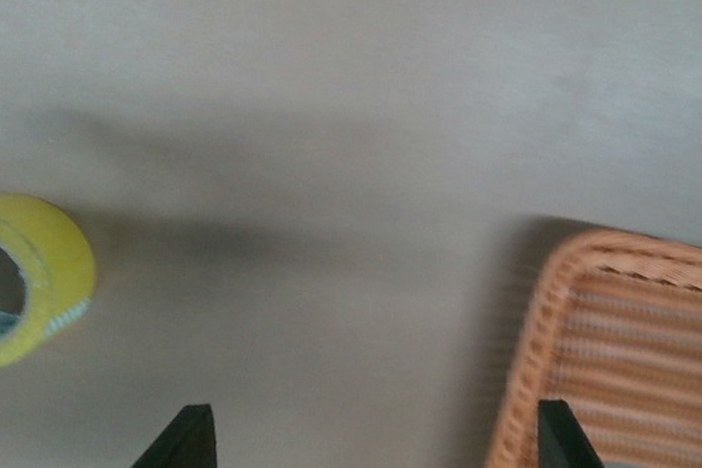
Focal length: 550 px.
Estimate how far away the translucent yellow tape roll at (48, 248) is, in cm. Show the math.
True size: about 10.1 cm
Opposite edges: (25, 196), (25, 353)
Apparent size = 353 - 196 = 157 px
Depth = focal length * true size / apparent size = 550 * 10.1 / 157 = 35.4 cm
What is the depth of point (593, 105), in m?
0.355
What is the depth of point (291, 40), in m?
0.347
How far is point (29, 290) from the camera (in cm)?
32.0
